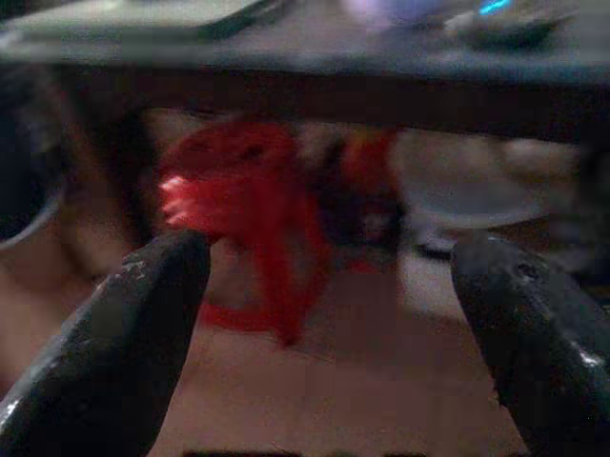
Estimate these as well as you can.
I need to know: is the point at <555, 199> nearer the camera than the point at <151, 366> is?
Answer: No.
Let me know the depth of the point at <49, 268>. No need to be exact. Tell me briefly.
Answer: Roughly 834 mm from the viewpoint.
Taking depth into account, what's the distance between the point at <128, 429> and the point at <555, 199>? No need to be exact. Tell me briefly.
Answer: approx 981 mm
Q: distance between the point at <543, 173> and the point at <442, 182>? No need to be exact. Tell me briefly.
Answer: Somewhere around 209 mm.
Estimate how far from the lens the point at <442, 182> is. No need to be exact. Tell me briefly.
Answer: Around 894 mm.
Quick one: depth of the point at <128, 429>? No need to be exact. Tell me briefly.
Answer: Roughly 64 mm from the viewpoint.
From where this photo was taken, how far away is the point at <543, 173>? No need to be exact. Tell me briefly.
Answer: Around 836 mm.
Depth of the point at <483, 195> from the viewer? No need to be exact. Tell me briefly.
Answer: Its depth is about 868 mm.
